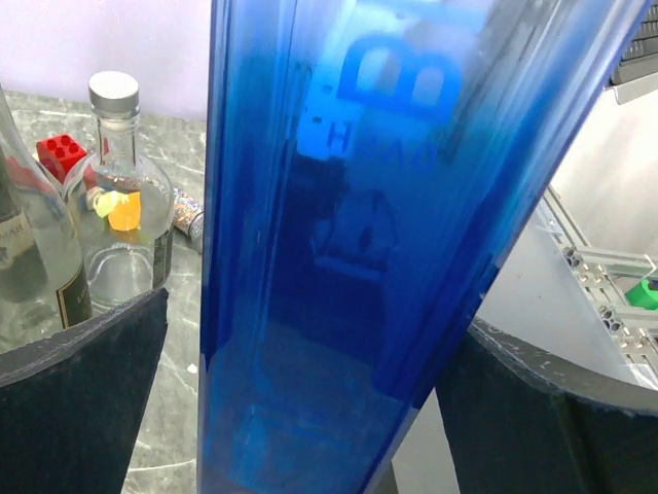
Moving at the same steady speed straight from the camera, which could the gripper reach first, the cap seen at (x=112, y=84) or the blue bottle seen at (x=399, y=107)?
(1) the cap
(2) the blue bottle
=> 2
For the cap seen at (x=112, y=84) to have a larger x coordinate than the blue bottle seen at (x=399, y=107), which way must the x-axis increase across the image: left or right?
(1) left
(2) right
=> 1
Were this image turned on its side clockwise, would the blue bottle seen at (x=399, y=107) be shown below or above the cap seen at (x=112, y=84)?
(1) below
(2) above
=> 1
